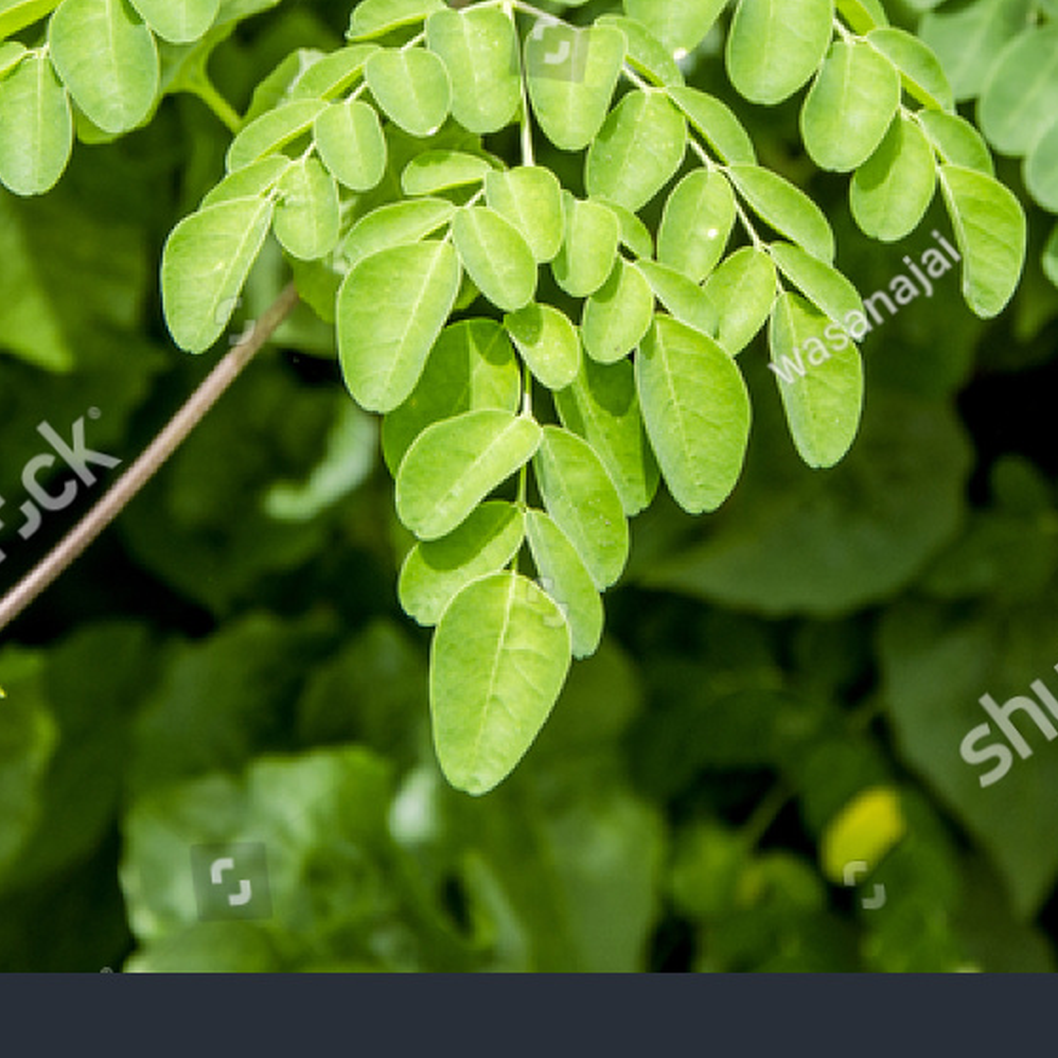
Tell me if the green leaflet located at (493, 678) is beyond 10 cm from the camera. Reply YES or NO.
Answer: YES
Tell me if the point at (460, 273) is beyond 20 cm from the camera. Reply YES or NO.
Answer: YES
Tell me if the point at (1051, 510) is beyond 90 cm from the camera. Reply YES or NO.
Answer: NO
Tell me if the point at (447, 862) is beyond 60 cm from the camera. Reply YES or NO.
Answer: NO
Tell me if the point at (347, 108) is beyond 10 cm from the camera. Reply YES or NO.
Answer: YES
